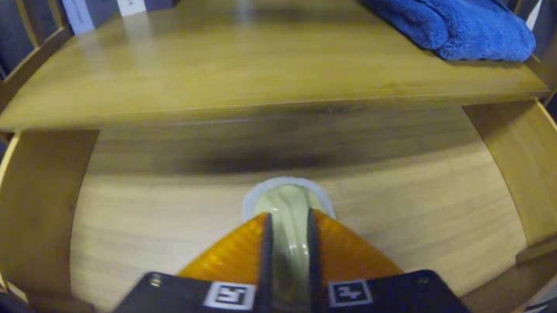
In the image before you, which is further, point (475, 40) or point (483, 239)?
point (483, 239)

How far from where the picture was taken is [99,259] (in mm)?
185

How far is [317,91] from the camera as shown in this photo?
14.6cm

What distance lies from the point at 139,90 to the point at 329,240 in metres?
0.154

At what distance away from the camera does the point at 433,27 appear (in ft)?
0.476

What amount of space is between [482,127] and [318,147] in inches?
8.92

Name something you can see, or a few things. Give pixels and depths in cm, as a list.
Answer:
- open drawer (411,205): 23.1 cm
- blue towel (442,5): 13.4 cm

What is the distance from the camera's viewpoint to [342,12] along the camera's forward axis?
0.223m

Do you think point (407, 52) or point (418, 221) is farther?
point (418, 221)

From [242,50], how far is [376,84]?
102mm

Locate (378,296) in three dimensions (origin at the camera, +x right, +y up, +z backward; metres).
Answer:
(0.032, -0.056, -0.069)

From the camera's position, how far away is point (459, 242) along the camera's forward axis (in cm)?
19.8

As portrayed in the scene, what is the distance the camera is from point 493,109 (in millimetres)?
233

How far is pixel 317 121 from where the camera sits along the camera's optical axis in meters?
0.294

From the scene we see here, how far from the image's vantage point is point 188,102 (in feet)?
0.458

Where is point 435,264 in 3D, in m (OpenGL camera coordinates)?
(0.143, -0.124, -0.189)

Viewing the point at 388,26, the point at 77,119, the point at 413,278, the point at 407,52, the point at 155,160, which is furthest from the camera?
the point at 155,160

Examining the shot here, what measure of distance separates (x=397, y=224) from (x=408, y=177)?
0.206ft
